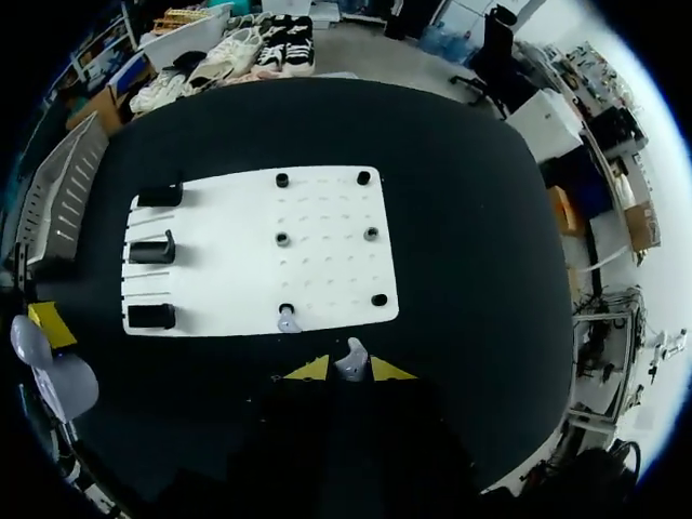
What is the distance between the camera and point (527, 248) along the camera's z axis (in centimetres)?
26.6

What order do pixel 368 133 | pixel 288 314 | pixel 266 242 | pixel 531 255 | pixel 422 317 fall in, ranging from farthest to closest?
pixel 531 255
pixel 368 133
pixel 422 317
pixel 266 242
pixel 288 314

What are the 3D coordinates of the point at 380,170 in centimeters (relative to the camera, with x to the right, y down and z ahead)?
(3.3, -11.3, 23.6)

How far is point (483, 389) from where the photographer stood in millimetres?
220

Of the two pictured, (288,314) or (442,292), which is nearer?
(288,314)

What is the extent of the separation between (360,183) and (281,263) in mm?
111

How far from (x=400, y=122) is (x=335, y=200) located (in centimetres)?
16.2

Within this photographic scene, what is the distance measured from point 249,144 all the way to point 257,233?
117 millimetres

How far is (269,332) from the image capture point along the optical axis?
0.606 ft

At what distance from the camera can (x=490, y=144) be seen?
11.43 inches

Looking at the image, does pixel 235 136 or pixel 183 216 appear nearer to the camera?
pixel 183 216

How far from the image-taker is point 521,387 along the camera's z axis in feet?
0.763

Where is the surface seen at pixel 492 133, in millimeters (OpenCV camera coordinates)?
(258, -252, 300)

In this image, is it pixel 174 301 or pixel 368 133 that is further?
pixel 368 133

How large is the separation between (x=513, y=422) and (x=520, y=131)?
213.4cm

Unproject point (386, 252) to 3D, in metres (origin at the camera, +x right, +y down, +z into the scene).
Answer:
(0.034, -0.018, 0.214)

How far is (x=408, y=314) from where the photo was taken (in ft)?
0.709

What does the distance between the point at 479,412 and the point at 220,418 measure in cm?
30.1

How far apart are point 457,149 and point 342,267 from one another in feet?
0.801

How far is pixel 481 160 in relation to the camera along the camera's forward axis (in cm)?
27.5

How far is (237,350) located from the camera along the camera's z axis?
183 millimetres

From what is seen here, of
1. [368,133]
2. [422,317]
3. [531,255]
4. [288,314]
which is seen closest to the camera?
[288,314]

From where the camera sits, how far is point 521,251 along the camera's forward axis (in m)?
0.262
